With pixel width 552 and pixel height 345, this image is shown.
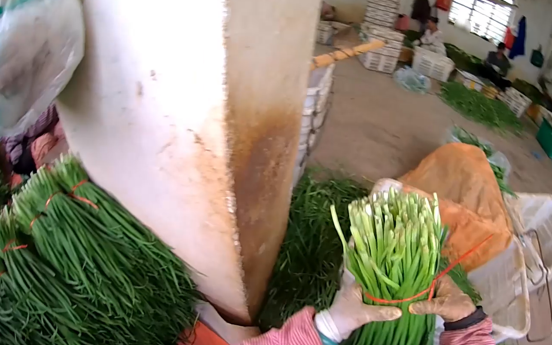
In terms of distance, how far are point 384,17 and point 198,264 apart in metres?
4.017

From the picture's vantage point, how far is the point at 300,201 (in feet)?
3.656

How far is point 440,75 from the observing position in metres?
3.400

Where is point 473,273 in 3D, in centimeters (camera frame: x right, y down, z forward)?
(85.8, 45.3, 85.9)

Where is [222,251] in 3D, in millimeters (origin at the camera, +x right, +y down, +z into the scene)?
(-115, 163, 528)

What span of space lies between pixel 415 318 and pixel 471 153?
1.093 metres

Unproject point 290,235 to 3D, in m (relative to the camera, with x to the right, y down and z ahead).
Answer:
(0.055, 0.248, 1.025)

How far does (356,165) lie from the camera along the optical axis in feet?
4.965

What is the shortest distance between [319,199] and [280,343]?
0.857 metres

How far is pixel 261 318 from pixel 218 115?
768 mm

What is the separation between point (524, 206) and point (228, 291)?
1462 mm

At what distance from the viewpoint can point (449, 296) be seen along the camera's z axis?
27.0 centimetres

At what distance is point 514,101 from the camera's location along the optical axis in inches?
115.83

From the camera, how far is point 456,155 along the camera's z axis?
3.459ft

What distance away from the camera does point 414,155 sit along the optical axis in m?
1.673

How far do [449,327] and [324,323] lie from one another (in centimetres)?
19.1

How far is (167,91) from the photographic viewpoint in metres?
0.333

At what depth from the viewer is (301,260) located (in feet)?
3.261
